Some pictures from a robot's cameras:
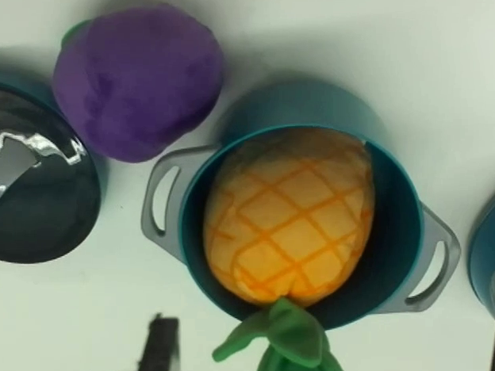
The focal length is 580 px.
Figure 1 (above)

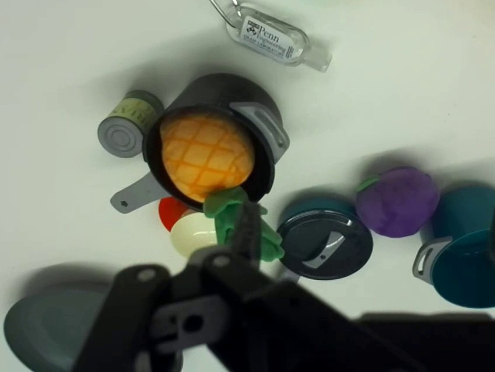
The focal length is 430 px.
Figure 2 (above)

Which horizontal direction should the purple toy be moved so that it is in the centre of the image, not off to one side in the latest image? left
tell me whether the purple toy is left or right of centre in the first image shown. left
